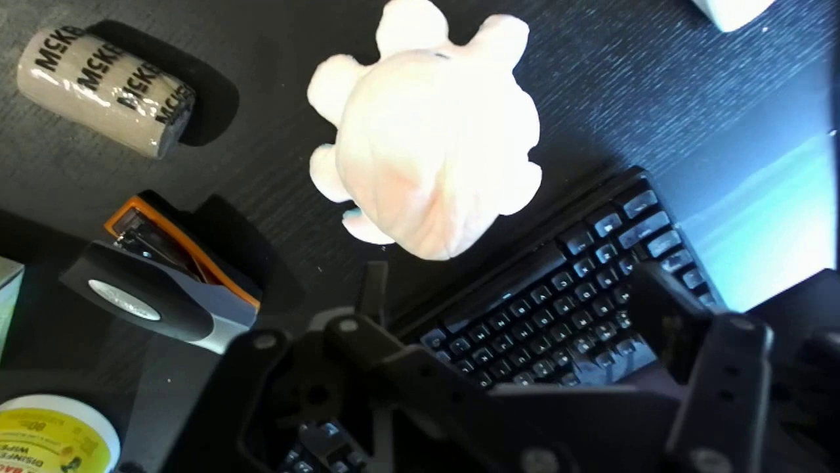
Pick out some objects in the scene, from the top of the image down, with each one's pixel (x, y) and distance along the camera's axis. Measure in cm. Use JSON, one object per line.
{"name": "beige bandage roll", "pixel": [73, 73], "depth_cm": 26.2}
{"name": "white box", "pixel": [11, 272], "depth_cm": 33.9}
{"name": "black orange stapler", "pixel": [156, 275], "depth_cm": 29.4}
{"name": "black keyboard", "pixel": [556, 313], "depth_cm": 37.1}
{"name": "yellow wipes container", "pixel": [41, 433], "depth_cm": 36.6}

